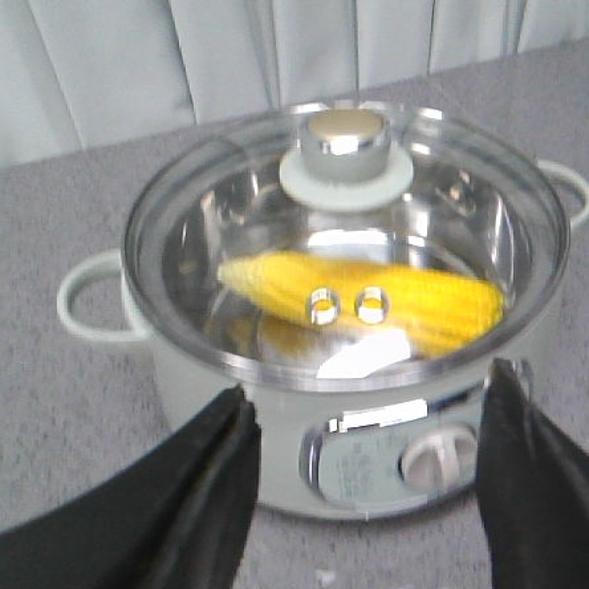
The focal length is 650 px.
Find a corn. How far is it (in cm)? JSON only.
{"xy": [443, 311], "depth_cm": 36.0}
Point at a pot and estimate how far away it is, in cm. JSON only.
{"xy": [399, 284], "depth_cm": 37.5}
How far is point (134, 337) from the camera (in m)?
0.313
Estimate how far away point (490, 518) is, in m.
0.116
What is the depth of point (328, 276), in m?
0.386
